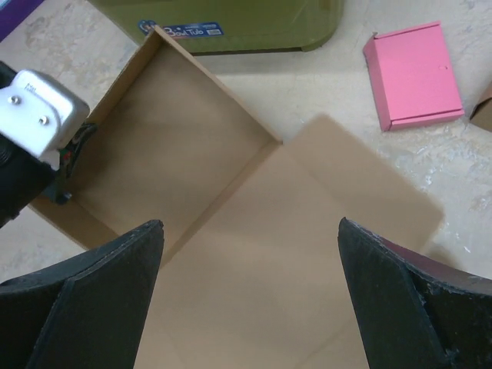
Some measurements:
What's the distance to the small cardboard box at (480, 118) from the camera position in m? Answer in JSON. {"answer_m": 0.351}
what sideways move puts the gripper in line with the small cardboard box at (480, 118) in m? Answer in JSON. Positive means right. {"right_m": 0.270}
